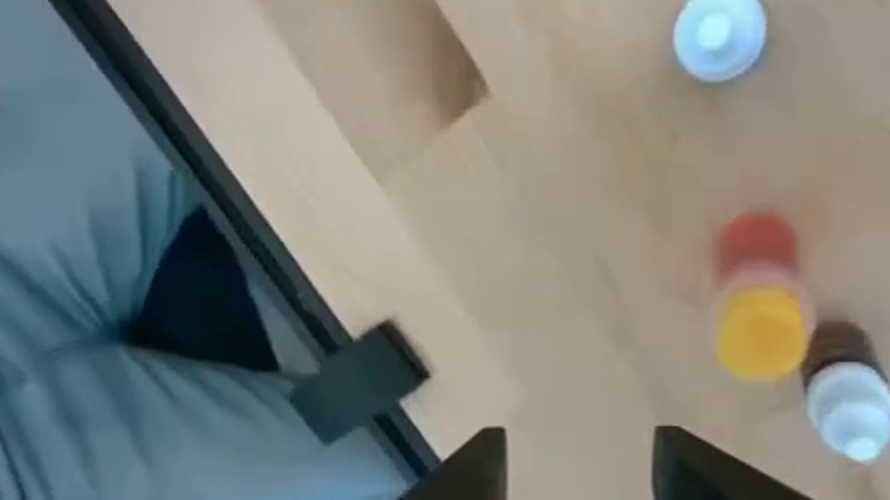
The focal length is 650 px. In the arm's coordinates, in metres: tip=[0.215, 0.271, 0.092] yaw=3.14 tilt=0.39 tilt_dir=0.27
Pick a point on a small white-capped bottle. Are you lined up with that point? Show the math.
Small white-capped bottle: at (719, 35)
Where the gripper would land: (672, 276)
Gap right in the picture ≈ 0.009 m
Gap up in the picture ≈ 0.064 m
Picture right, in the arm's axes = (cos(yaw), sin(yaw)) = (cos(3.14), sin(3.14)) = (-1.000, 0.002)
Picture up, in the arm's axes = (-sin(yaw), cos(yaw)) = (-0.002, -1.000)
Move = gap right × picture right + gap up × picture up = 0.009 × (-1.000, 0.002) + 0.064 × (-0.002, -1.000) = (-0.009, -0.064) m
Goal = tip + move = (0.215, 0.271) + (-0.009, -0.064) = (0.206, 0.207) m
Length of the move = √((-0.009)² + (-0.064)²) = 0.065 m
Lined up (within 0.02 m)? 0.065 ≥ 0.02, so no
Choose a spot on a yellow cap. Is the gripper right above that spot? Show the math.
Yellow cap: at (763, 337)
Where the gripper would land: (672, 276)
Gap right in the picture ≈ 0.026 m
Gap up in the picture ≈ 0.012 m, after correcting for the viewing angle (in raw pixels, the point is below the landing spot)
Picture right, in the arm's axes = (cos(yaw), sin(yaw)) = (cos(3.14), sin(3.14)) = (-1.000, 0.002)
Picture up, in the arm's axes = (-sin(yaw), cos(yaw)) = (-0.002, -1.000)
Move = gap right × picture right + gap up × picture up = 0.026 × (-1.000, 0.002) + 0.012 × (-0.002, -1.000) = (-0.026, -0.012) m
Goal = tip + move = (0.215, 0.271) + (-0.026, -0.012) = (0.189, 0.259) m
Length of the move = √((-0.026)² + (-0.012)²) = 0.029 m
Lined up (within 0.02 m)? 0.029 ≥ 0.02, so no
